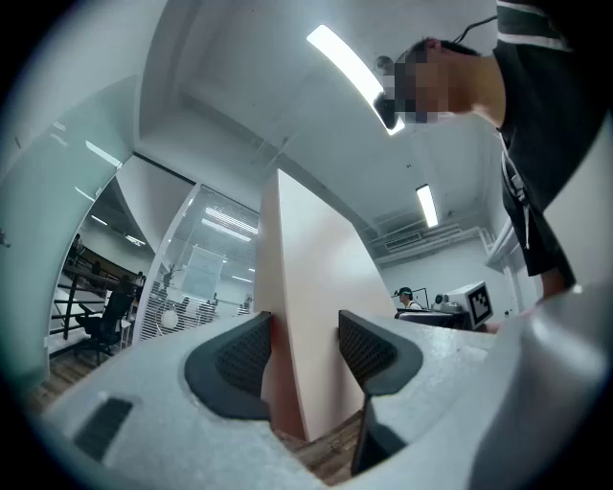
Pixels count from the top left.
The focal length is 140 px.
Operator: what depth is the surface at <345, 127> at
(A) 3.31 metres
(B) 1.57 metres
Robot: B
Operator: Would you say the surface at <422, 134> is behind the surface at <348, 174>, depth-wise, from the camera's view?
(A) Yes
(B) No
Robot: B
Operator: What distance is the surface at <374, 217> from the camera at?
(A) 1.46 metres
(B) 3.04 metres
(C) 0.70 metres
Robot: B
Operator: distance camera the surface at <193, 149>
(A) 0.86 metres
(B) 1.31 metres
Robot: B
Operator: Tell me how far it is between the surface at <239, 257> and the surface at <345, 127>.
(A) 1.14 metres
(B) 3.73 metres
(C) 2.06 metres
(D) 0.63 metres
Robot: C
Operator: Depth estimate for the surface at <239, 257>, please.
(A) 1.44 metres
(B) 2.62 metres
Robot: A
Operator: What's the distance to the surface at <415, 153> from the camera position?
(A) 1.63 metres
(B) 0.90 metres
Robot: A
